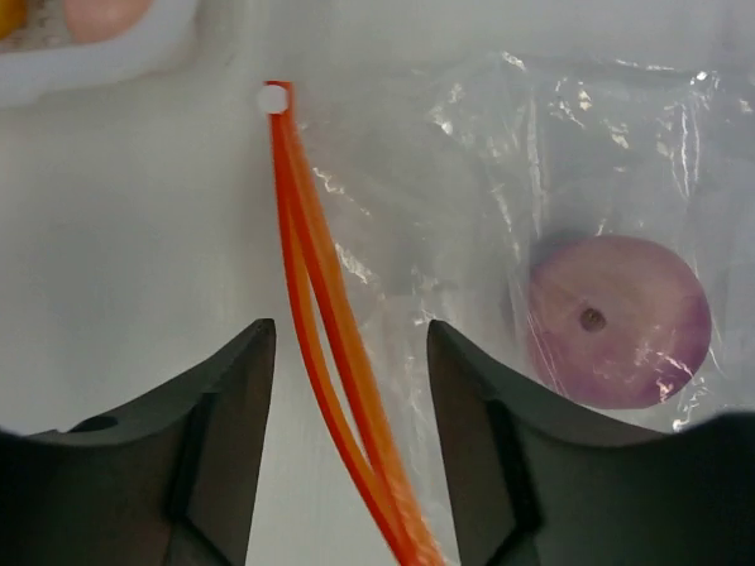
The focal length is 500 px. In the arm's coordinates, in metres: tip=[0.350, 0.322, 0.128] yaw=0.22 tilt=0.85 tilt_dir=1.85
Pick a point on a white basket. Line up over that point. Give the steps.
White basket: at (9, 72)
Where the gripper would land: (366, 298)
Gap right in the picture ≈ -0.115 m
Gap up in the picture ≈ 0.086 m
Picture right, in the arm's axes = (cos(yaw), sin(yaw)) = (cos(0.22), sin(0.22)) = (0.976, 0.218)
Picture up, in the arm's axes = (-sin(yaw), cos(yaw)) = (-0.218, 0.976)
Move = gap right * picture right + gap up * picture up = -0.115 * (0.976, 0.218) + 0.086 * (-0.218, 0.976) = (-0.131, 0.059) m
New position = tip + move = (0.350, 0.322) + (-0.131, 0.059) = (0.219, 0.381) m
Length of the move = sqrt((-0.131)^2 + 0.059^2) = 0.144 m
Lined up before moving (within 0.02 m)? 0.144 >= 0.02, so no
